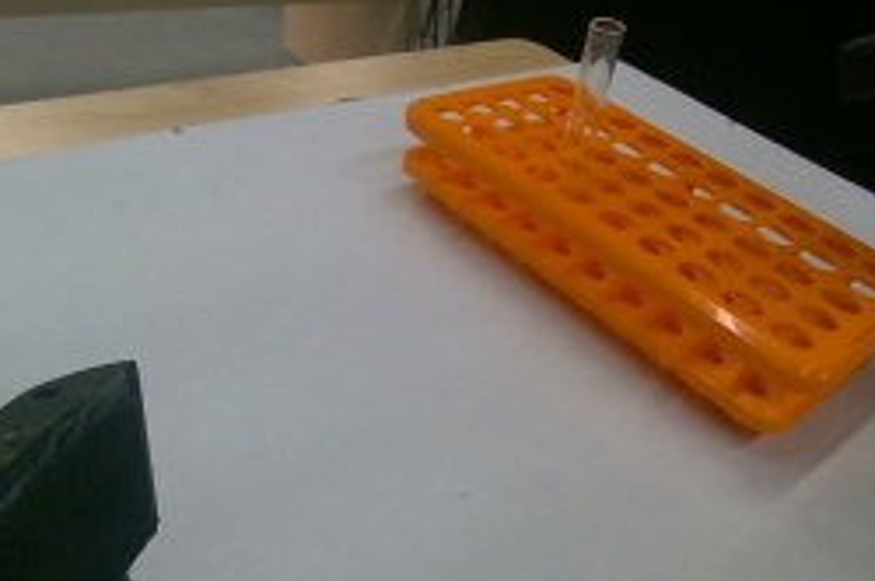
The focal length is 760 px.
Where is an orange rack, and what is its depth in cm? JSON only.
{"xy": [757, 299], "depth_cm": 30.8}
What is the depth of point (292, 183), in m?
0.41
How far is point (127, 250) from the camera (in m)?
0.34
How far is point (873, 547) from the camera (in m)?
0.28
